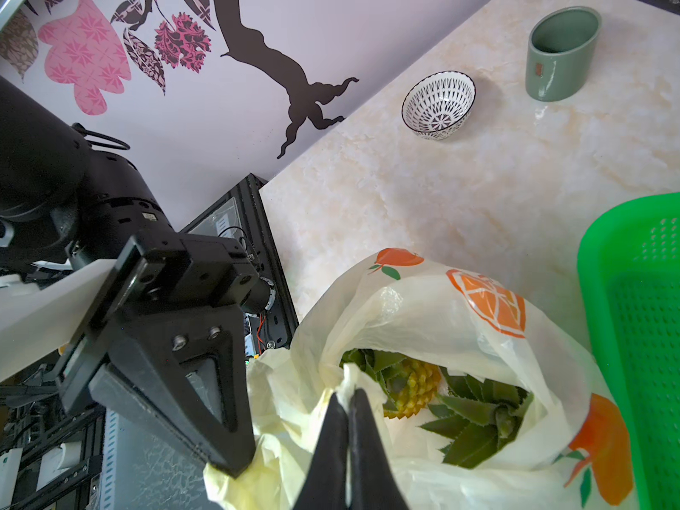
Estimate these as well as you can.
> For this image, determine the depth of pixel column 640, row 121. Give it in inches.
approximately 14.2in
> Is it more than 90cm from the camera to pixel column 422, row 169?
no
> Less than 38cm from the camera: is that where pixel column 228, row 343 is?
yes
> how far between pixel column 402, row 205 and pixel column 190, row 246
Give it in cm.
approximately 39.0cm
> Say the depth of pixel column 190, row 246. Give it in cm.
approximately 14.9cm
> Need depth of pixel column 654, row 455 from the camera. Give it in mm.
approximately 268mm
